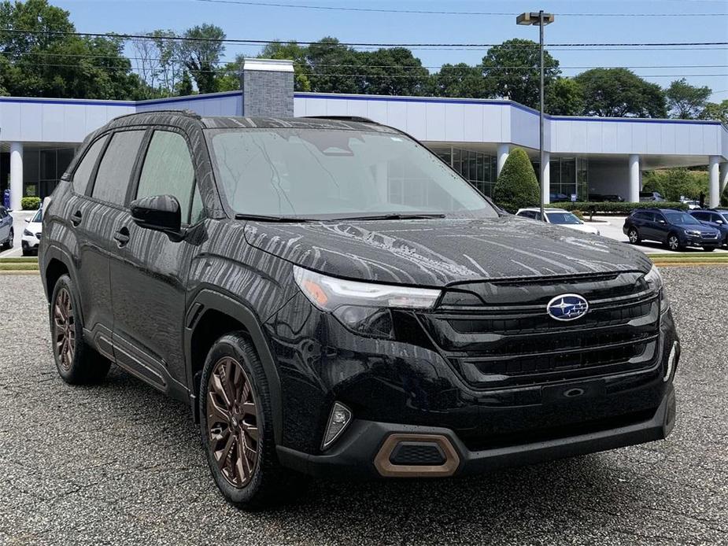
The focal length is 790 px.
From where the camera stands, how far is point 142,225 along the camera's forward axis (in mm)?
3984

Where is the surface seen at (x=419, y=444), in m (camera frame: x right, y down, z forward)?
(0.20, 0.63, 2.91)

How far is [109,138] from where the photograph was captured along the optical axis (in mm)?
5574

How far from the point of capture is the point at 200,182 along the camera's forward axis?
4020mm

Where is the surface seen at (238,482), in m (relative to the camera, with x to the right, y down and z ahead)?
(-0.55, 0.92, 3.49)

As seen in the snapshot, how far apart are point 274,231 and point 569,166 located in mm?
62442

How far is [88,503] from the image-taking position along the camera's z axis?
3.71m

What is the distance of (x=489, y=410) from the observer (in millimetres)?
2924

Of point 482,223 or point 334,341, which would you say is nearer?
point 334,341

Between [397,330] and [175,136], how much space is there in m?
2.24

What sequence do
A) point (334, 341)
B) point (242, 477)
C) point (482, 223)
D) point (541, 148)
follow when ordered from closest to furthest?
point (334, 341)
point (242, 477)
point (482, 223)
point (541, 148)

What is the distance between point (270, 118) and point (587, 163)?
63.5 m

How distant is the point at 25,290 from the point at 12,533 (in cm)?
954

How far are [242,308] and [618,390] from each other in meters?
1.57

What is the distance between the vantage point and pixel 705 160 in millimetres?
61344

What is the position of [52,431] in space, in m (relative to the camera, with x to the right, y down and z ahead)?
(-1.91, 0.97, 4.86)

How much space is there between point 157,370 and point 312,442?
1583 mm

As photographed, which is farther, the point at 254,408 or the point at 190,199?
the point at 190,199

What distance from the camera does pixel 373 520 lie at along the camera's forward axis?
3479 mm

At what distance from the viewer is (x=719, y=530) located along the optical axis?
3.40 m

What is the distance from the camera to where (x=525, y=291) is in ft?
9.75

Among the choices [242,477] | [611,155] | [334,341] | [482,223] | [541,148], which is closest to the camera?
[334,341]

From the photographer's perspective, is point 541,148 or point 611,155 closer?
point 541,148
